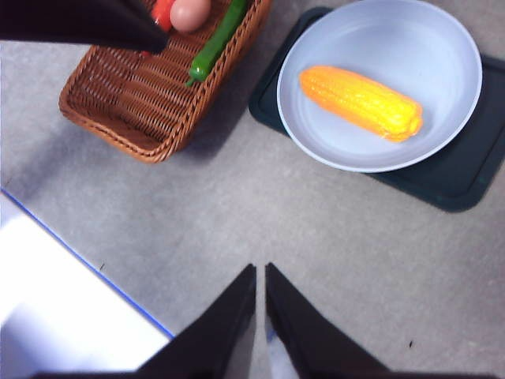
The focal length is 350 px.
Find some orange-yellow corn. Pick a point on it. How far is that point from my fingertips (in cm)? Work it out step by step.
Where the fingertips would meet: pixel (261, 273), depth ≈ 12.3 cm
Orange-yellow corn: pixel (361, 100), depth ≈ 34.6 cm
Forward = object depth - fingertip depth = 34.6 - 12.3 = 22.3 cm
Right of the fingertips ≈ 9.9 cm
Down from the fingertips ≈ -11.5 cm
Total distance = √(forward² + right² + down²) = √(22.3² + 9.9² + (-11.5)²) = 27.0 cm
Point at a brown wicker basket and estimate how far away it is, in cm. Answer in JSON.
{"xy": [132, 99], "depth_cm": 48.3}
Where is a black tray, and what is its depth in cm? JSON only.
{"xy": [453, 179], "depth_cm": 34.3}
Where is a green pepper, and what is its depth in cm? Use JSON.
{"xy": [203, 62], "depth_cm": 41.7}
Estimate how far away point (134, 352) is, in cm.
39.0
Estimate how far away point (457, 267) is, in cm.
32.4
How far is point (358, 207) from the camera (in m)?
0.365
